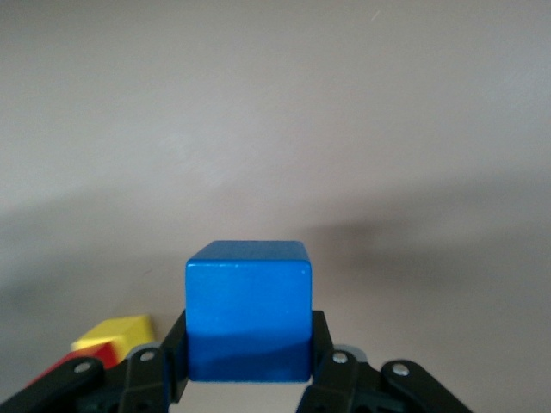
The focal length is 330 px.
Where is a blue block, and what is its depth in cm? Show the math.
Pixel: (247, 287)
Edges: (186, 311), (311, 311)
Apparent span = 311 - 186 = 125 px
True span ≈ 4.8 cm
Distance = focal length * true span / apparent span = 330 * 4.8 / 125 = 12.7 cm
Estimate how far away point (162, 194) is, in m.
0.337
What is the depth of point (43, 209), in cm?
35.4
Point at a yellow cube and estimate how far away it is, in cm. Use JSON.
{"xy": [125, 333], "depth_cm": 31.3}
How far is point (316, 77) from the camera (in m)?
0.307
